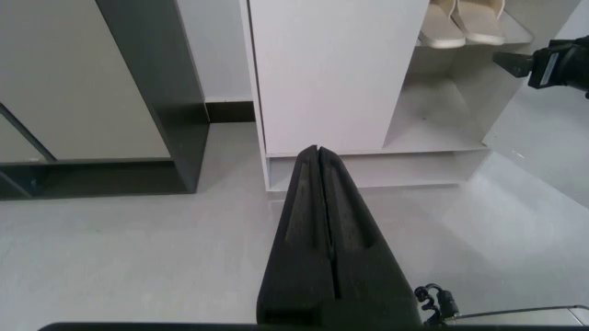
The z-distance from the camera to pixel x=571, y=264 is 68.3 centimetres.
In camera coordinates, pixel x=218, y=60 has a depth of 81.2 centimetres.
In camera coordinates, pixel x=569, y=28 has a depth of 48.6 centimetres.
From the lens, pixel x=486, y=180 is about 81.5 centimetres away.
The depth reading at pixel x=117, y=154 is 65.8 centimetres.
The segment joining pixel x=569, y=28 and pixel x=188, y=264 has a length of 84.0 centimetres.
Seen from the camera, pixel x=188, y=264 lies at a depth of 67.7 centimetres.
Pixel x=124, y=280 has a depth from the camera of 65.6 centimetres.
